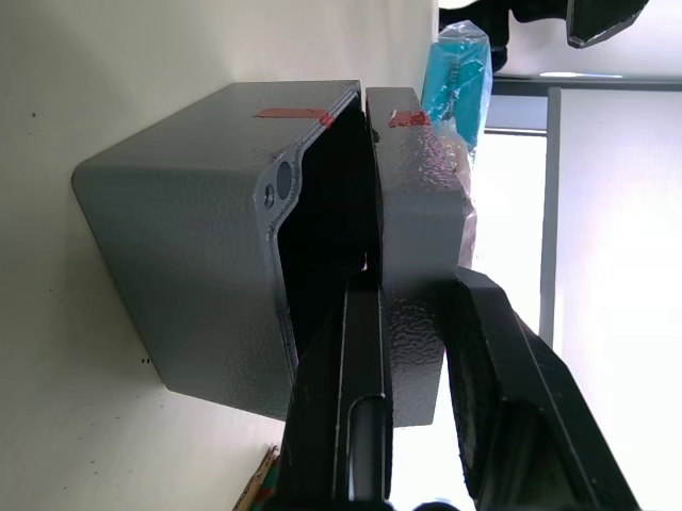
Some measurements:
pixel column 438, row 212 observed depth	78 mm.
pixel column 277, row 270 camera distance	85 mm.
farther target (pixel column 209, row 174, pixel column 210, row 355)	Pixel column 210, row 355.
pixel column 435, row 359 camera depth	98 mm.
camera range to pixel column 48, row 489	85 mm.
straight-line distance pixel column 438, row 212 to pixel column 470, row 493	49 mm.
